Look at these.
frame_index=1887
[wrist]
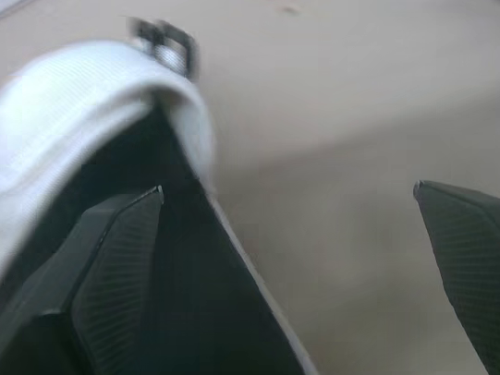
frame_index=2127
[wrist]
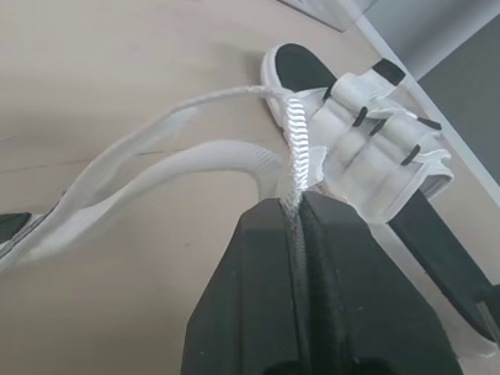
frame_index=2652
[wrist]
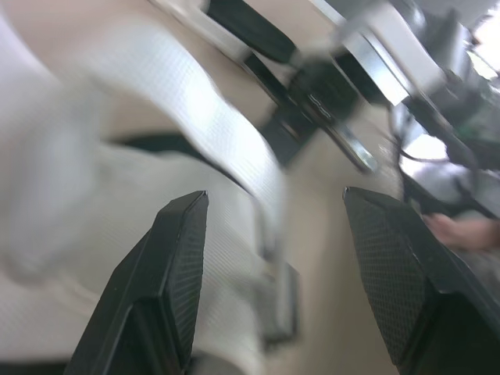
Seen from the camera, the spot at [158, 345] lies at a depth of 6.1 cm.
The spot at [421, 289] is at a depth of 5.9 cm.
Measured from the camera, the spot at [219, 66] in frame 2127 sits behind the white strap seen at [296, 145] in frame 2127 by 28.2 cm.
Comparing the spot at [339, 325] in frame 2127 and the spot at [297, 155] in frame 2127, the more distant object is the spot at [297, 155] in frame 2127.
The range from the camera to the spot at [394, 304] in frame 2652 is 6.9 cm.
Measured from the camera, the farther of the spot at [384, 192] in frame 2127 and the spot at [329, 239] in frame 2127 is the spot at [384, 192] in frame 2127.
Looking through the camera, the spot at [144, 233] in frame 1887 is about 8.7 cm away.
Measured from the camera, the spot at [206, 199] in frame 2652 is 9.8 cm away.
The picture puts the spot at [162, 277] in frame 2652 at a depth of 6.0 cm.
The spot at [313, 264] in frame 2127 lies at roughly 7.3 cm from the camera.
